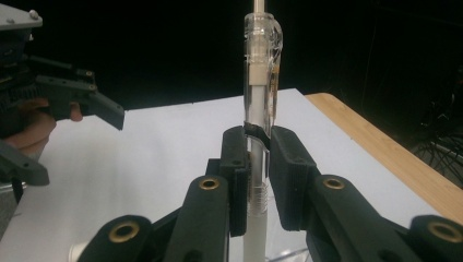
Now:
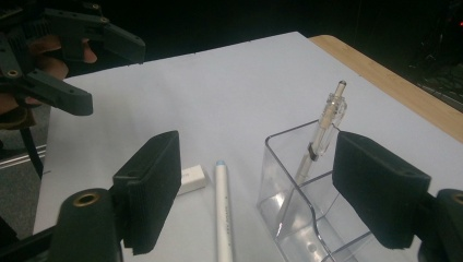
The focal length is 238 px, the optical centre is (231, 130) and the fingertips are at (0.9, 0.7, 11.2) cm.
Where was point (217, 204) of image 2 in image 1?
out of view
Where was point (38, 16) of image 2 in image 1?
[28, 82]
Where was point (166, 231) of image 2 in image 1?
out of view
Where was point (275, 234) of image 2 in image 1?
out of view
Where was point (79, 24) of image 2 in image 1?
[67, 90]
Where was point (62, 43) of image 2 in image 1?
[51, 103]
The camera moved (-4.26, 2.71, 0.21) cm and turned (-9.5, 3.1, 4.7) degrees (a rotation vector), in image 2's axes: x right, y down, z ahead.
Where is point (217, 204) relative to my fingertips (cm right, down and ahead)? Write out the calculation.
In image 1: out of view, so can't triangulate
Depth ≈ 24.3 cm
Right of the camera = (x − centre x) × depth / focal length = (217 − 231) × 24.3 / 238 = -1.4 cm
Down from the camera = (y − centre y) × depth / focal length = (204 − 130) × 24.3 / 238 = 7.6 cm
Offset = (right, down, depth) − fingertips = (-1.4, 7.6, 24.3) − (0.9, 0.7, 11.2) = (-2.3, 6.9, 13.1) cm
Between the fingers? no
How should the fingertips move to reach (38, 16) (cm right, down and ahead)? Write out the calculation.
In image 1: (28, 82)
Lens distortion: small
Without the rotation = (28, 82) rotated by (9.5, -3.1, -4.7) degrees = (-11, 55)
Parallax in x = -11 − 38 = -49 px
Pixels from centre = -11 − 231 = -242 px
Depth = (focal length × move right − pixels from centre × move ahead) / parallax = (238 × (-4.26) − (-242) × 0.21) / (-49) = (-1013.88 − (-50.82)) / (-49) = -963.06 / (-49) = 19.7 cm
Right of the camera ≈ -16.1 cm
Down from the camera ≈ -9.5 cm
Offset = (right, down, depth) − fingertips = (-16.1, -9.5, 19.7) − (0.9, 0.7, 11.2) = (-17.0, -10.2, 8.5) cm
Between the fingers? no
